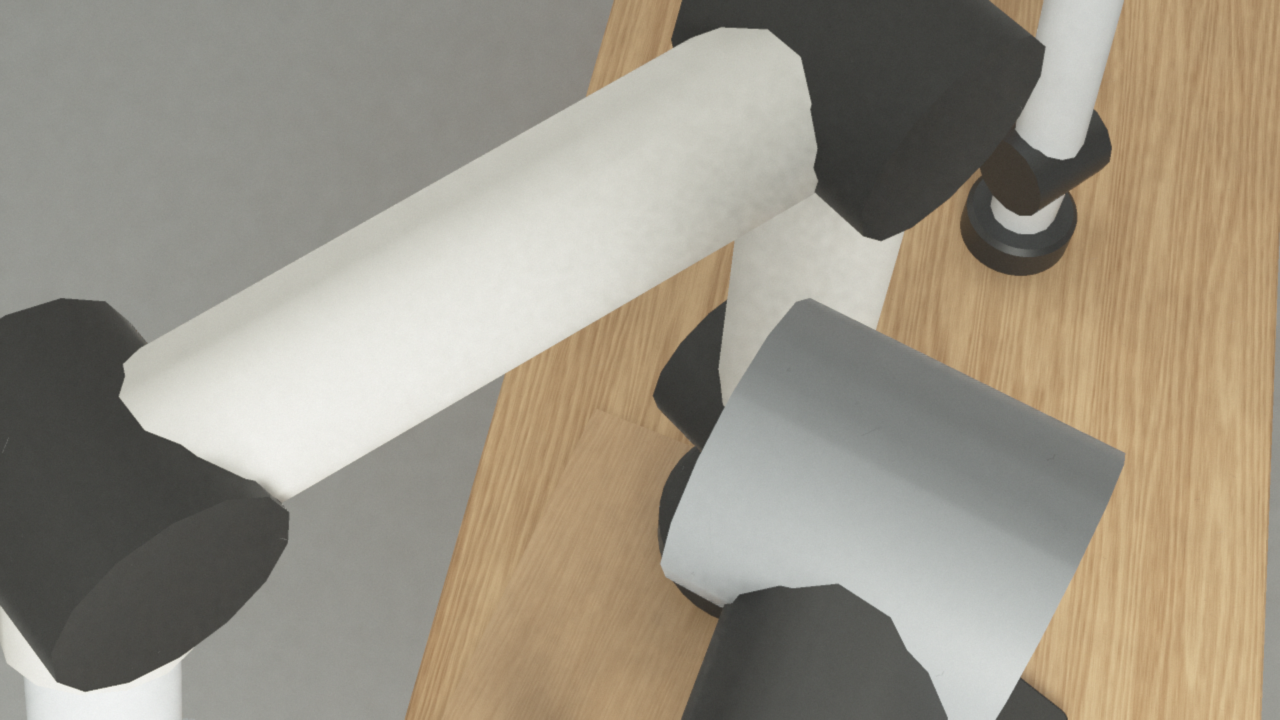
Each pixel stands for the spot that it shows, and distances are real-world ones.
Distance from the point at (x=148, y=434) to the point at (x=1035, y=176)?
Looks like 71.2 cm.
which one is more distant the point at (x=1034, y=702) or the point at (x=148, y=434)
The point at (x=1034, y=702) lies farther out.
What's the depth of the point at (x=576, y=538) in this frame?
About 113.7 cm from the camera.
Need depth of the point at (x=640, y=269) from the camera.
I'd estimate 64.9 cm.
